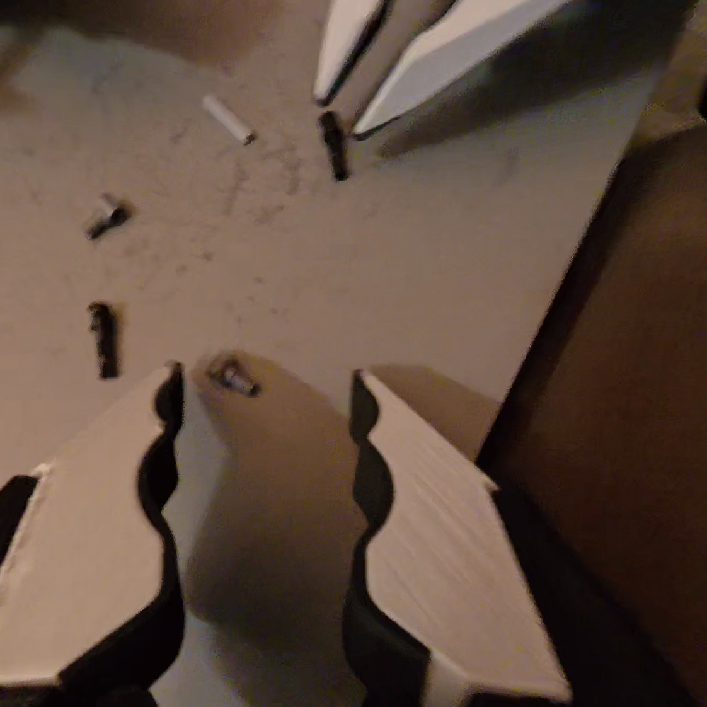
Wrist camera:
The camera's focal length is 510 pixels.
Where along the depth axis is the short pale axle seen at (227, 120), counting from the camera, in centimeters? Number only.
19.2

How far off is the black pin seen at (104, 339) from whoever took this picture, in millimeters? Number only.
150

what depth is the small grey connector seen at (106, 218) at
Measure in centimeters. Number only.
16.7

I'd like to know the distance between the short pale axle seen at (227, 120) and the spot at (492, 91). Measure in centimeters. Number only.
10.1

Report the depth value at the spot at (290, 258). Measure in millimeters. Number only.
178

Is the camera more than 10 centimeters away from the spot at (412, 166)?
Yes

